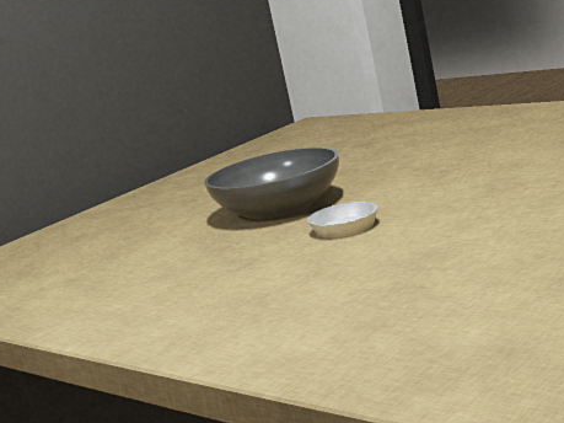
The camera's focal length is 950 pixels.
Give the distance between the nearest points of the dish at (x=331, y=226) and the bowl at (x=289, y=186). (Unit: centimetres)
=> About 3.6 cm
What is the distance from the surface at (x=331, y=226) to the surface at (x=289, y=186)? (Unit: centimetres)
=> About 9.2 cm
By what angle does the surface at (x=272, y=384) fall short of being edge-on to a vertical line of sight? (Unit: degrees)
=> About 90 degrees
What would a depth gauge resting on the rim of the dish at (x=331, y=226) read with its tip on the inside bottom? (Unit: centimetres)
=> About 1.3 cm
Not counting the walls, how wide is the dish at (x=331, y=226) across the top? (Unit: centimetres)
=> About 6.6 cm
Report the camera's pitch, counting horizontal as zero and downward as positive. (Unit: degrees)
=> About 15 degrees
